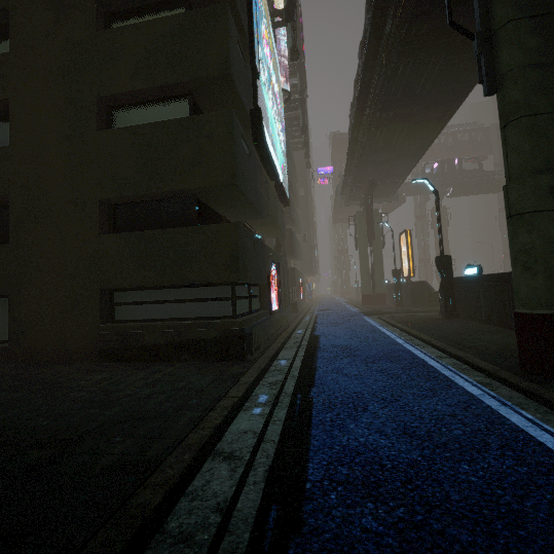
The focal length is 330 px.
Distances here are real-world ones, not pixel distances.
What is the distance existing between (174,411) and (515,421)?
174 inches

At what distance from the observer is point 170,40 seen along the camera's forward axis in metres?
8.80

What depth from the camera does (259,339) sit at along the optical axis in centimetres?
999

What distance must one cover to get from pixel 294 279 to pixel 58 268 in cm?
1780

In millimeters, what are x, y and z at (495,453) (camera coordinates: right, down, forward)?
(2166, 1755, 3457)

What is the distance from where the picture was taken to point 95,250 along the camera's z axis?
8.87 m

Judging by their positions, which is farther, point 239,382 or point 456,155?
point 456,155

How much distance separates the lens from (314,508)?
2.67 meters

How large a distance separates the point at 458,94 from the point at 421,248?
56.1 m

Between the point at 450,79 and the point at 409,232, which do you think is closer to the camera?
the point at 450,79

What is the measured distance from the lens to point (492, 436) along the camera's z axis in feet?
12.6

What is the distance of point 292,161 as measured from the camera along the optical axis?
31.4 meters

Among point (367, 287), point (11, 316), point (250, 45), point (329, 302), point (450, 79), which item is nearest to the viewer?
point (11, 316)

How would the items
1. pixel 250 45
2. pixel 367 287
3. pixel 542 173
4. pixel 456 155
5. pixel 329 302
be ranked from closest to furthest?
1. pixel 542 173
2. pixel 250 45
3. pixel 367 287
4. pixel 329 302
5. pixel 456 155

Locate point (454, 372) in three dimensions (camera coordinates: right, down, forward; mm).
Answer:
(3392, 1826, 6584)

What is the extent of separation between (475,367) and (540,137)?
4.50m

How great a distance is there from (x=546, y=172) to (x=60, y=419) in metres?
8.95

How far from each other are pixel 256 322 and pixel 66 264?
18.6 feet

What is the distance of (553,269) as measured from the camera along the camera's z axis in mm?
6005

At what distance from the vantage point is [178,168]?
8621 millimetres

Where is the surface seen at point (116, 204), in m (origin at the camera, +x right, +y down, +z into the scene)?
(-4.75, -2.16, 9.38)

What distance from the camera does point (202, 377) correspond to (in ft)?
21.9

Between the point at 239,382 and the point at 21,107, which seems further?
the point at 21,107
